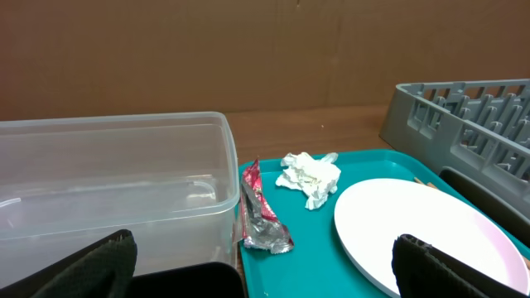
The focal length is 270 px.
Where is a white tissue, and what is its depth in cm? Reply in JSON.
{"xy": [310, 176], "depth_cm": 37.2}
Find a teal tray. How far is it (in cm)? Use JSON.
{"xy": [313, 271], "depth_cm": 27.1}
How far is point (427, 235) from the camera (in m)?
0.311
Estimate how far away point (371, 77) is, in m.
0.654
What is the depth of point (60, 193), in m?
0.354
